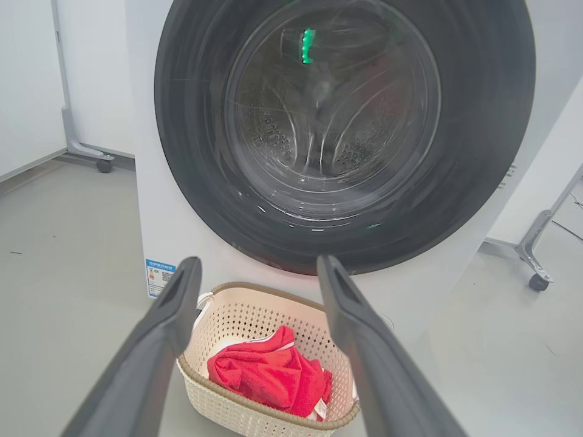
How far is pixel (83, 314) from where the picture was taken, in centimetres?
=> 49.2 centimetres
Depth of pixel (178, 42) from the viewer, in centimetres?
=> 36.2 centimetres
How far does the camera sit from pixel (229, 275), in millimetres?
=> 568 millimetres
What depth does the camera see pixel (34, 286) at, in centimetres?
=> 48.8 centimetres
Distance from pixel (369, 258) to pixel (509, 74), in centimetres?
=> 27.2 centimetres
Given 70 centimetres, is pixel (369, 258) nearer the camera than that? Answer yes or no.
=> Yes
